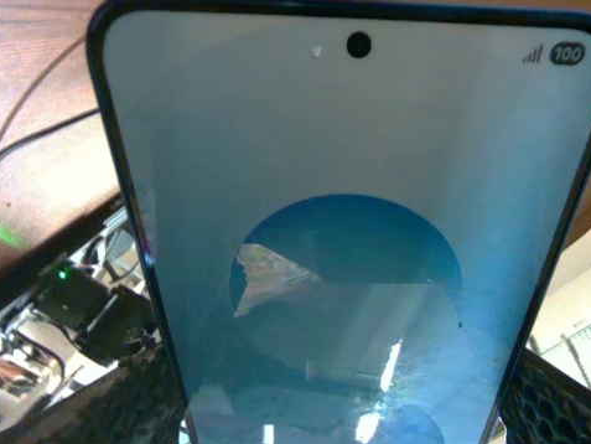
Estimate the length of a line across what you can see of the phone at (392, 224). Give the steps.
Actual size ≈ 8.3 cm
Endpoints: (131, 222), (568, 226)
Apparent size = √((568 − 131)² + (226 − 222)²) = 437 px
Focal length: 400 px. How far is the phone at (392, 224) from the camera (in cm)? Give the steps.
Distance from the camera = focal length × actual size ÷ apparent size = 400 × 8.3 ÷ 437 = 7.6 cm
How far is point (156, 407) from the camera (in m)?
0.089
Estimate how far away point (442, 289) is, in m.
0.083
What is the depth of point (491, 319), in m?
0.087
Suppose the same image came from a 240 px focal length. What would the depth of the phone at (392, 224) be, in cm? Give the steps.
Distance from the camera = focal length × actual size ÷ apparent size = 240 × 8.3 ÷ 437 = 4.6 cm
